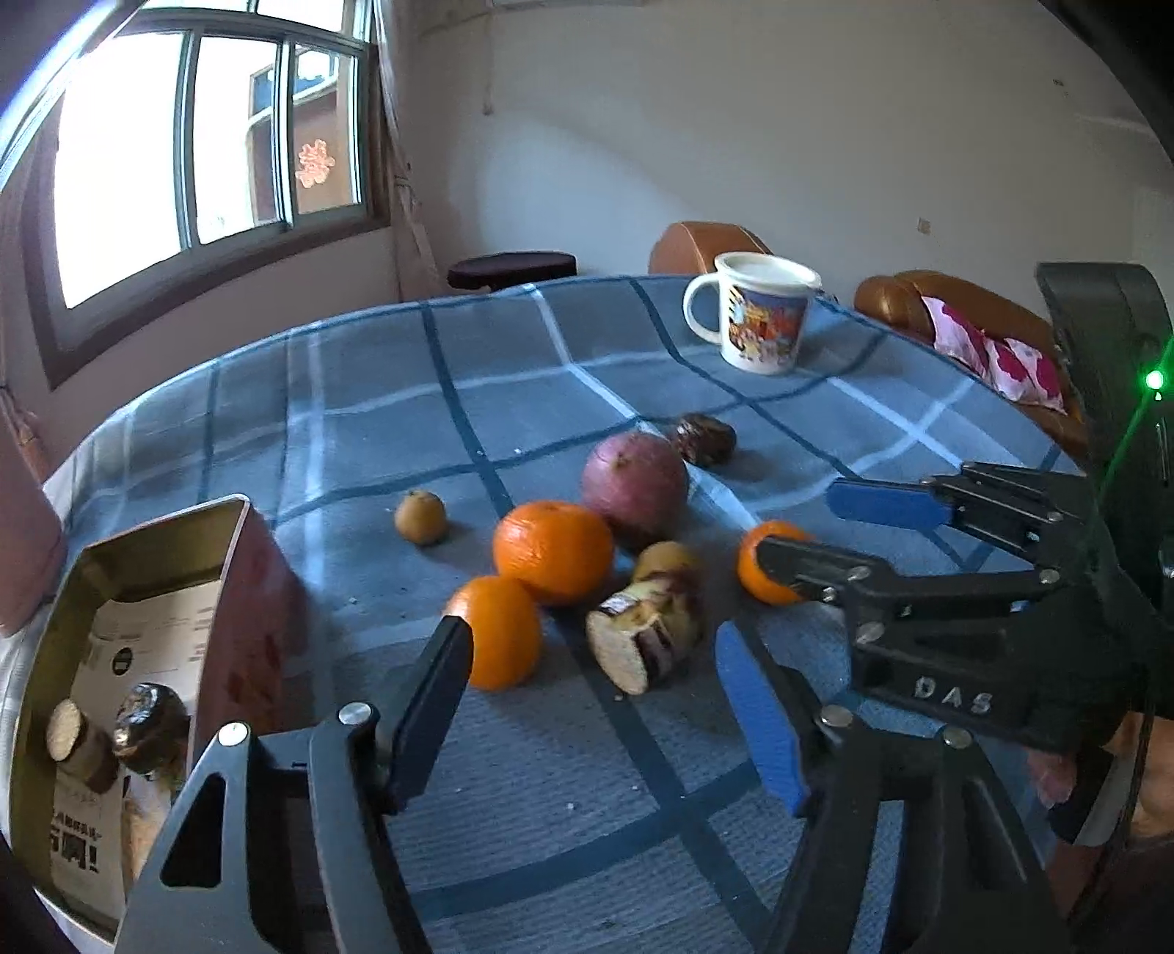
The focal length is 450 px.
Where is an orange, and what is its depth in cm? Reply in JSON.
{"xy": [499, 638], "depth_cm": 13.8}
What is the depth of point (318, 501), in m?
0.224
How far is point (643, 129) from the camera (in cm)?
171.2
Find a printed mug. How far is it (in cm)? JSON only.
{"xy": [759, 319], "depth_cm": 34.3}
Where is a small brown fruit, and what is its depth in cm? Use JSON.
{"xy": [420, 517], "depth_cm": 19.9}
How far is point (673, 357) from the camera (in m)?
0.396
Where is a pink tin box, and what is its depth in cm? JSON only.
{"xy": [242, 558], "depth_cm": 13.9}
